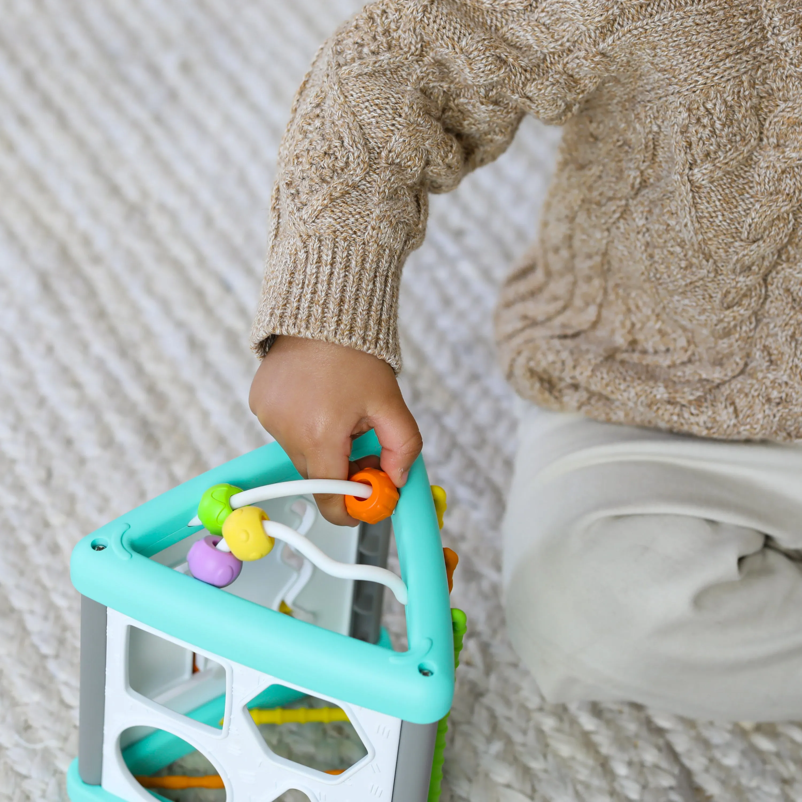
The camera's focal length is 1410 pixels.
Quick check: how far is the orange bead located at <375, 499> from the green bead located at <216, 507>? No need to be exact.
Answer:
3 inches.
i need the depth for the ribbed sweater cuff
a) 28 inches b) 18 inches
Answer:
a
Not the pixel distance, the real one: how far is the ribbed sweater cuff located at <331, 296> from the yellow bead located at <247, 534>?
a) 5 inches b) 3 inches
Answer:
a
Is the camera more than 46 inches away from the green bead located at <216, 507>?
a) No b) Yes
Answer:
a
Which of the purple bead located at <212, 562> and the surface at <550, 671> is the camera farther from?
a) the surface at <550, 671> b) the purple bead located at <212, 562>
Answer:
a
Estimate the true distance between the surface at <117, 429> and the purple bead located at <212, 562>.
a) 13 inches b) 5 inches c) 8 inches
Answer:
a
distance camera the orange bead located at <375, 499>
a) 19 inches b) 27 inches
Answer:
b
